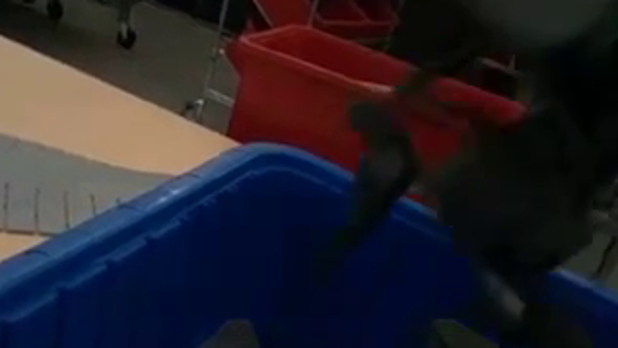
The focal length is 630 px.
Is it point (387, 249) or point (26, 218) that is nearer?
point (387, 249)

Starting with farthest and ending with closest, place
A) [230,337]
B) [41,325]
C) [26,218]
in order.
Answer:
[26,218], [41,325], [230,337]

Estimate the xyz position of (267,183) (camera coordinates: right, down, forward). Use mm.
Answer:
(-29, 7, 439)

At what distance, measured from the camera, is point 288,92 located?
3.807ft

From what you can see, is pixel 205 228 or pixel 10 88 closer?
pixel 205 228

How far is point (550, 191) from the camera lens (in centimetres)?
29.7

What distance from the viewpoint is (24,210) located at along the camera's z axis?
0.681 metres

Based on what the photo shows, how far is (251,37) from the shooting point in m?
1.248

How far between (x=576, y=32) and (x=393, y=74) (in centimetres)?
122.8

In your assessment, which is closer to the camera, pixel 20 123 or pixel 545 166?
pixel 545 166

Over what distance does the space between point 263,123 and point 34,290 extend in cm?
96.5

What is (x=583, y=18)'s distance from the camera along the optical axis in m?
0.254

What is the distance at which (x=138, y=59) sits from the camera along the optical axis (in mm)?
3825

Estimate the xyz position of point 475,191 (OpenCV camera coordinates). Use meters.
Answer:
(0.081, 0.009, 0.311)

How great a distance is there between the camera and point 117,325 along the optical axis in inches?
11.82

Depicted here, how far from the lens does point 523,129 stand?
12.66 inches

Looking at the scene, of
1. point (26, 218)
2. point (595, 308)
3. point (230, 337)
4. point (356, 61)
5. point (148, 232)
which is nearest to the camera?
point (230, 337)

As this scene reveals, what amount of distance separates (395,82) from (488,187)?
46.64 inches

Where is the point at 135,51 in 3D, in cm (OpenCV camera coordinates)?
(-108.6, -75.5, 397.1)

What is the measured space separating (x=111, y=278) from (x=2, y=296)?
0.063 meters

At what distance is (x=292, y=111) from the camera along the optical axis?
1.168m

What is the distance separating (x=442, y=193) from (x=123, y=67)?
352.9 cm

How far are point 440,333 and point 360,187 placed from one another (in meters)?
0.249
